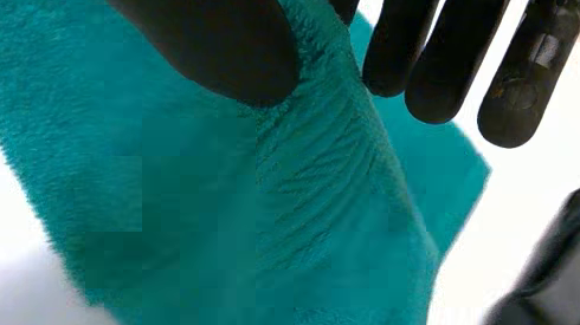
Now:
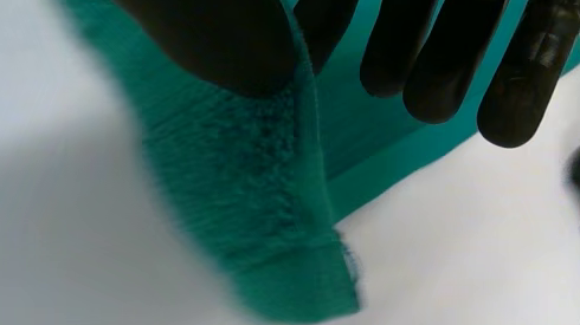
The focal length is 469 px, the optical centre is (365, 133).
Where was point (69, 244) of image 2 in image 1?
out of view
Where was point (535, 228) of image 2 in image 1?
out of view
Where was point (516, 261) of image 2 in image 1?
out of view
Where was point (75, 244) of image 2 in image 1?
out of view
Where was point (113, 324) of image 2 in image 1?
out of view
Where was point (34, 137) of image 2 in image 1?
out of view
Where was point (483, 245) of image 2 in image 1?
out of view
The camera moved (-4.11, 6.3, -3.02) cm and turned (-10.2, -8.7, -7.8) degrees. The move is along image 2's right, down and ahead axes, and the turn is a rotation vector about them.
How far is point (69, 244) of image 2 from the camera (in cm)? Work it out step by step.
Same point in image 1: out of view, so can't triangulate
Depth by eye ≈ 17.4 cm
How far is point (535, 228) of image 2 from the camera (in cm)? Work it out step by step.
Same point in image 1: out of view, so can't triangulate
Depth by eye ≈ 27.4 cm
